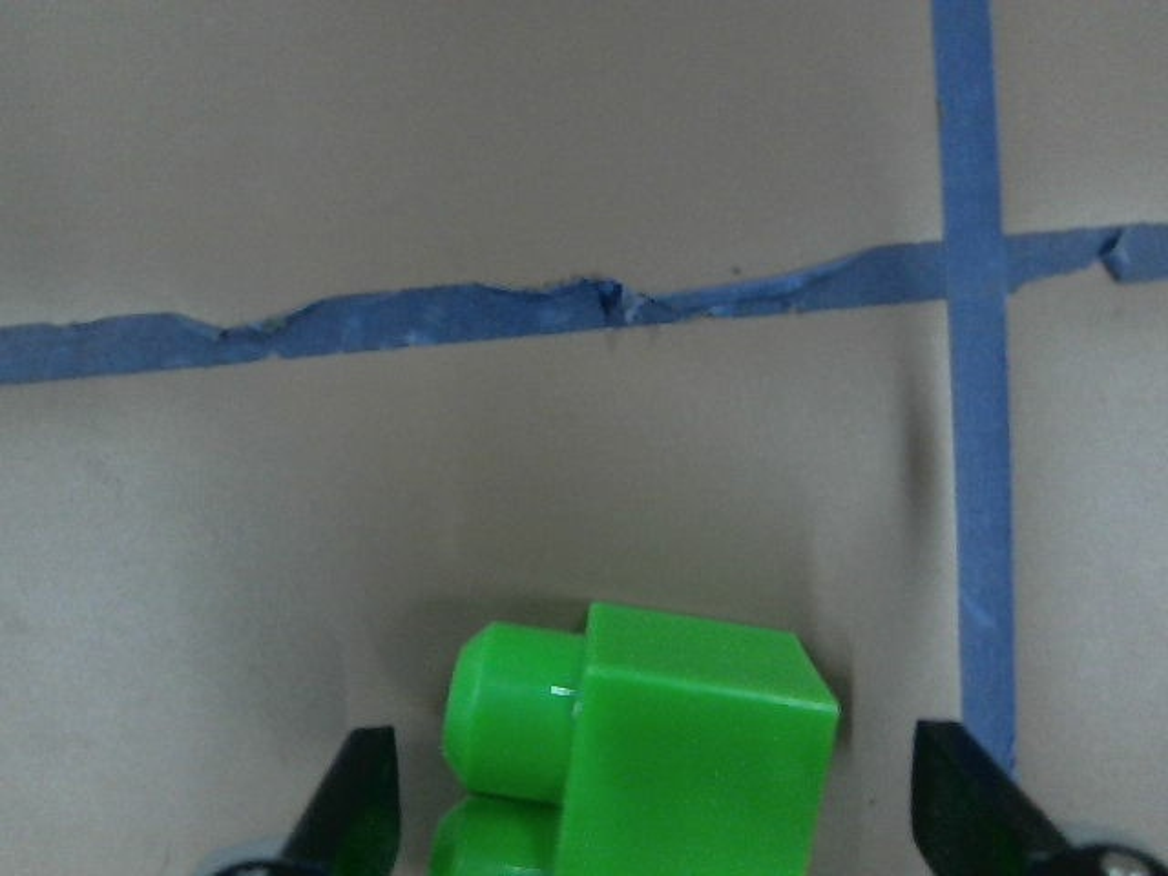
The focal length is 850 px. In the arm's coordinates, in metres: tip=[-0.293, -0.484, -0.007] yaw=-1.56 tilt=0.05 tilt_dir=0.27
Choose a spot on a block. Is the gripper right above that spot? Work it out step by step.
Block: pixel (639, 749)
Where the gripper would land: (650, 743)
Gap right in the picture ≈ -0.003 m
Gap up in the picture ≈ 0.014 m
Picture right, in the arm's axes = (cos(yaw), sin(yaw)) = (cos(-1.56), sin(-1.56)) = (0.011, -1.000)
Picture up, in the arm's axes = (-sin(yaw), cos(yaw)) = (1.000, 0.011)
Move = gap right · picture right + gap up · picture up = -0.003 · (0.011, -1.000) + 0.014 · (1.000, 0.011) = (0.014, 0.003) m
New position = tip + move = (-0.293, -0.484) + (0.014, 0.003) = (-0.279, -0.481) m
Distance to move = √(0.014² + 0.003²) = 0.014 m
Lined up (within 0.02 m)? 0.014 < 0.02, so yes
